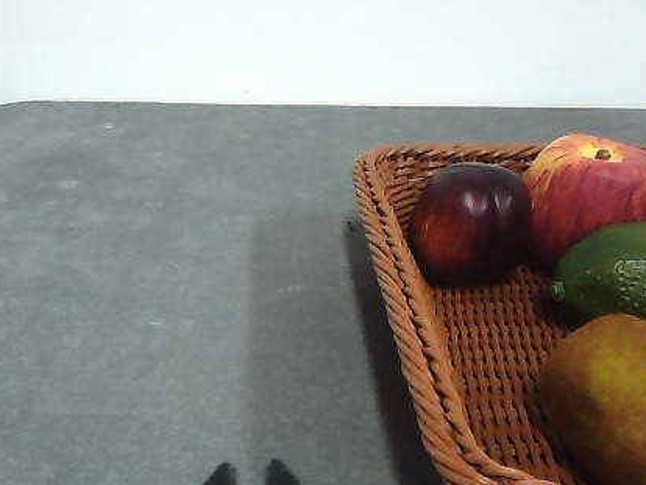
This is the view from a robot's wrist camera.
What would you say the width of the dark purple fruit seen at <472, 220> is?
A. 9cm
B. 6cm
B

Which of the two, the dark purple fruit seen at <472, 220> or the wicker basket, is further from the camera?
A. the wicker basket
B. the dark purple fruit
B

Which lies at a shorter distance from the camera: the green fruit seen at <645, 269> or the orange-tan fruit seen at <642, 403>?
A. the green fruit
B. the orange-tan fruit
B

